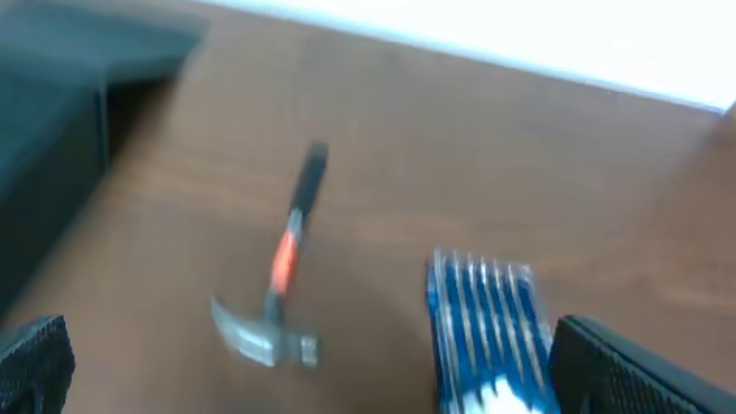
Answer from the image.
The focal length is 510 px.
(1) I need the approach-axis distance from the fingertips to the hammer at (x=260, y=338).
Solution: 138 millimetres
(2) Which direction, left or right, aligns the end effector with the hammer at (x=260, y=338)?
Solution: left
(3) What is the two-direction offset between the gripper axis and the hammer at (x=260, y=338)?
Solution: left 26 millimetres; down 124 millimetres
